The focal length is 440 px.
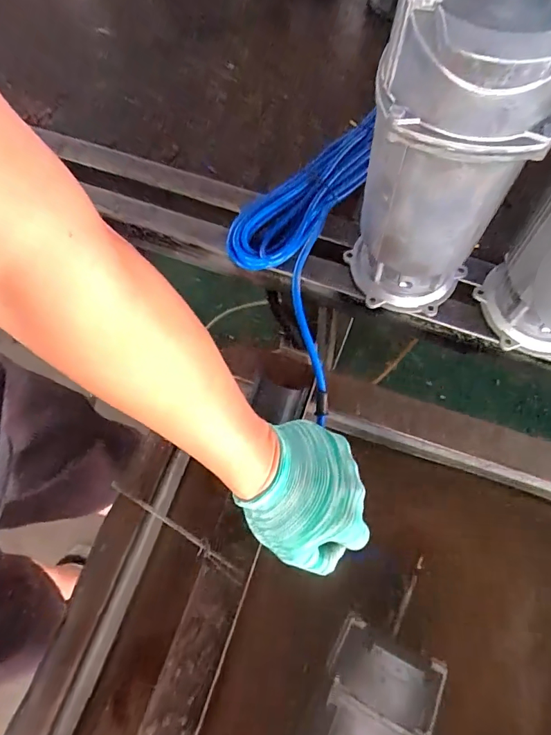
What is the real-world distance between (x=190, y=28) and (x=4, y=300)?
0.846 m

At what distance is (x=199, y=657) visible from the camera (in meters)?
0.401

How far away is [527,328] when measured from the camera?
0.455m

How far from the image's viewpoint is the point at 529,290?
1.329 ft

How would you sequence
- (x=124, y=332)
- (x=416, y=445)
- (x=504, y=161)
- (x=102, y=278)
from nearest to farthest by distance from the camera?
(x=102, y=278) → (x=124, y=332) → (x=504, y=161) → (x=416, y=445)

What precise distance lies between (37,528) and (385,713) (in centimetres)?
97.8

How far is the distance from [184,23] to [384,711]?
3.543ft

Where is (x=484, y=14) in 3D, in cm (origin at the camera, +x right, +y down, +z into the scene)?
(12.5, -21.1, 24.7)

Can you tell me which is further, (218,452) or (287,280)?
(287,280)

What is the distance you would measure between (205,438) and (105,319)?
0.115 m

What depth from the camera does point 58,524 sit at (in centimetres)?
116.7

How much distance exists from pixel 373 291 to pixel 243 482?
26.9cm

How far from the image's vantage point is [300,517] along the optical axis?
35.9 centimetres

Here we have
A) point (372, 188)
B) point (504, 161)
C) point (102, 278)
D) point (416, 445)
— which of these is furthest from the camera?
point (416, 445)

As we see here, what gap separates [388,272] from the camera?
473 millimetres

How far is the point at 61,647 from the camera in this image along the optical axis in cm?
42.2

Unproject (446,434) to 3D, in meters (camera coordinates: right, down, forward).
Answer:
(0.178, 0.069, 0.454)

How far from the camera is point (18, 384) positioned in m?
0.503

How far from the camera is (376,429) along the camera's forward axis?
1.564 feet

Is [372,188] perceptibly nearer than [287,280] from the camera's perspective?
Yes

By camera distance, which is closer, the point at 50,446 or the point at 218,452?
the point at 218,452

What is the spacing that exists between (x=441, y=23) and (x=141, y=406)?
11.21 inches

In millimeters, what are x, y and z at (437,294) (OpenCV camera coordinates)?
(187, -84, 492)
